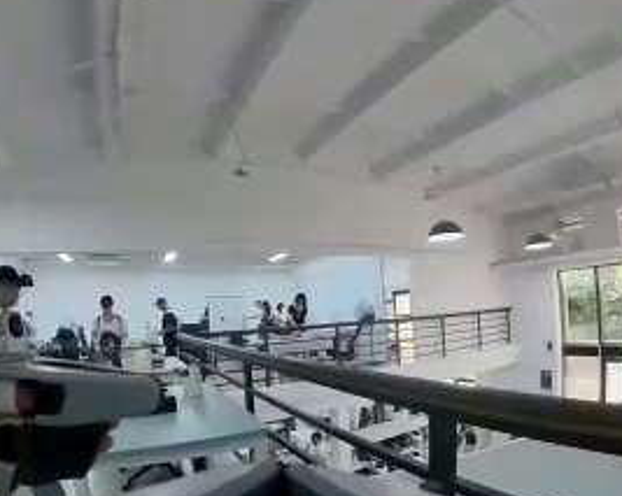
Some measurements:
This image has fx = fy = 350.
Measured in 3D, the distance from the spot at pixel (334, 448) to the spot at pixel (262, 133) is 16.8 feet.
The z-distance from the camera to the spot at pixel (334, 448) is 17.5 feet.
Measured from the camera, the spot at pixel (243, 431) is 4.3 feet away.
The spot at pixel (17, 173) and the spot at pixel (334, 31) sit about 13.7 feet from each other.
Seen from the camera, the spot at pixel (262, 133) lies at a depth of 16.0 feet.
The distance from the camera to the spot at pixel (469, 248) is 23.4 feet.
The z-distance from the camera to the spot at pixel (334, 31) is 10.4 feet.
